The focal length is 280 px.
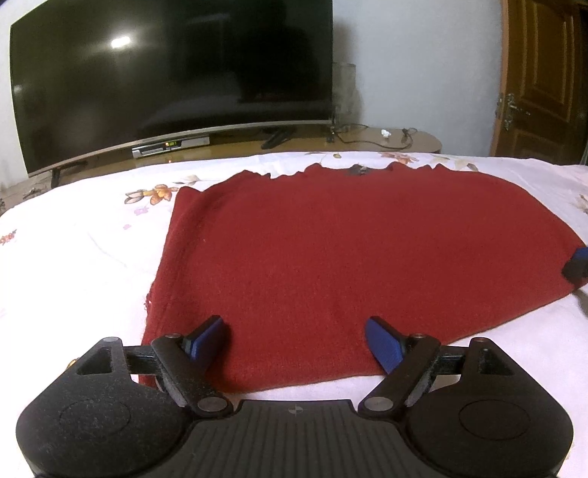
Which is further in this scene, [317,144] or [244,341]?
[317,144]

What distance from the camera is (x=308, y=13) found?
0.634 metres

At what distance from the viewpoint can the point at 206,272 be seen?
0.601ft

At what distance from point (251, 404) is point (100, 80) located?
3.184 ft

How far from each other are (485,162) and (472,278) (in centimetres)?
46.4

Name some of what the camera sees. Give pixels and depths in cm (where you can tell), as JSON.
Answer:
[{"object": "large dark television", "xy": [171, 76], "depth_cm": 67.6}, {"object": "wooden door", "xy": [546, 76]}, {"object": "dark red knitted garment", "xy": [353, 258], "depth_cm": 19.6}, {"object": "low wooden cabinet", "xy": [391, 142], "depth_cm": 86.9}, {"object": "white floral bedsheet", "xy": [68, 265], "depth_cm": 20.2}]

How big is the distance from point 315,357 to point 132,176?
0.402 meters

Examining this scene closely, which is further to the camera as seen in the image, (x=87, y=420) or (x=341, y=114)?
(x=341, y=114)

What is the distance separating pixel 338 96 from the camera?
0.910 m

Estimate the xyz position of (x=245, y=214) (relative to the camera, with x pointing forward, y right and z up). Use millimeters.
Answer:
(245, -42, 22)

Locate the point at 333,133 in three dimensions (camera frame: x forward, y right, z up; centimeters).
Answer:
(91.4, 13.3, 36.1)

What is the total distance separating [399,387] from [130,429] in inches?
2.67

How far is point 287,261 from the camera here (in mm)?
193

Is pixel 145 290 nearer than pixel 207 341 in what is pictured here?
No

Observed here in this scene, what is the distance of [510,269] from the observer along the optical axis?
0.180 metres

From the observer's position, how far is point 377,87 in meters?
1.015

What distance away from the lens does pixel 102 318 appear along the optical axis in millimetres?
156

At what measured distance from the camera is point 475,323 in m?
0.141
